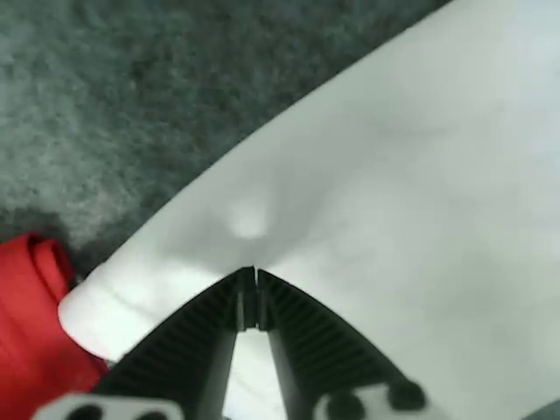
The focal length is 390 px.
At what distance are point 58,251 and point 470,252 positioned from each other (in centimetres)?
13.3

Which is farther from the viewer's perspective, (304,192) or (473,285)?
(473,285)

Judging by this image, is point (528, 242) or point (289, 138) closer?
point (289, 138)

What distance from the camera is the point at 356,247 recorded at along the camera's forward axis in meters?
0.132

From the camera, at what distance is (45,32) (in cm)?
9.6

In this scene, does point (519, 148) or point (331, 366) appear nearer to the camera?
point (331, 366)

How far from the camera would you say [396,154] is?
0.117m

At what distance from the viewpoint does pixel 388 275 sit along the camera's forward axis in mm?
138

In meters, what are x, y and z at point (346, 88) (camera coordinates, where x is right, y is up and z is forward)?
(0.018, 0.033, 0.107)

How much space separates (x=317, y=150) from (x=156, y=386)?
73 mm

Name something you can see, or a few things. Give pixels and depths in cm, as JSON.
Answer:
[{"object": "white shirt", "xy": [394, 192], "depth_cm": 12.3}, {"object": "red shirt", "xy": [31, 332], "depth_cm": 11.7}]

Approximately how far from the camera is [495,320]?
0.153m

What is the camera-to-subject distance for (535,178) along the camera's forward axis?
0.124 metres

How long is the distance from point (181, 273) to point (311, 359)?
1.96 inches

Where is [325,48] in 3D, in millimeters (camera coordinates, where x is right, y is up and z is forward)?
(12, 42, 102)

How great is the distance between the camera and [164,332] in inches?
3.83

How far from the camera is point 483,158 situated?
0.120m

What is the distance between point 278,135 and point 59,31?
60mm
